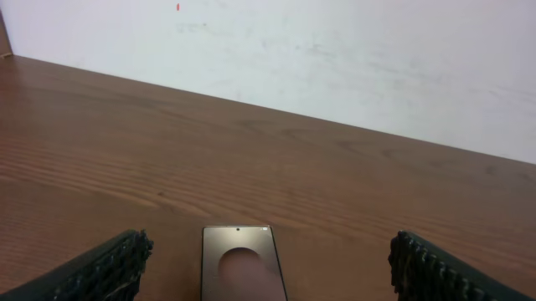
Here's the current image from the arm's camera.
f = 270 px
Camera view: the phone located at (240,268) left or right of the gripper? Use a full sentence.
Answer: With respect to the fingers, the phone located at (240,268) is located on the left.
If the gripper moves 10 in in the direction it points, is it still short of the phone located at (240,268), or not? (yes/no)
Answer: no
